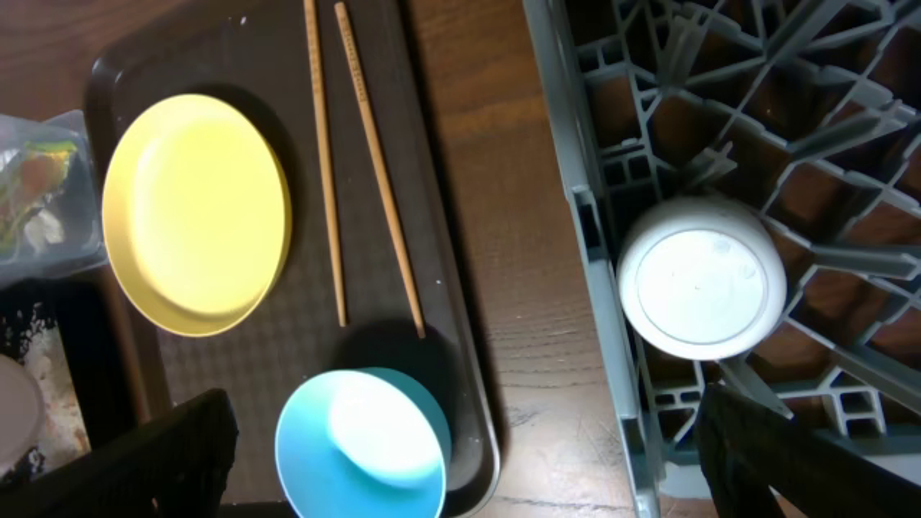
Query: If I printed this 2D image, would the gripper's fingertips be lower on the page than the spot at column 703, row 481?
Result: No.
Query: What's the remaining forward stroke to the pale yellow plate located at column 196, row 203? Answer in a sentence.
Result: Depth-wise, along the approach, the pale yellow plate lies in front of the fingers by 11.1 inches.
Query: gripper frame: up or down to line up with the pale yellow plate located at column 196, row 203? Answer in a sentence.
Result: In the gripper's own frame, the vertical direction toward the pale yellow plate located at column 196, row 203 is down.
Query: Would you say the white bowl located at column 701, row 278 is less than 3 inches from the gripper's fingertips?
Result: No.
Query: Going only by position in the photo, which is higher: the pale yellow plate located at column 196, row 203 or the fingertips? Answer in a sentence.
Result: The pale yellow plate located at column 196, row 203 is higher in the photo.
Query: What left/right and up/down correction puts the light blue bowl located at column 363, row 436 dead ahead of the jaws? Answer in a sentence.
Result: To line the gripper up with the light blue bowl located at column 363, row 436, it should move 2.7 inches left and 7.4 inches down.
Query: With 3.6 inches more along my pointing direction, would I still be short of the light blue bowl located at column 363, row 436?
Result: Yes.
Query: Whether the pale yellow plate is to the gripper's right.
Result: No.
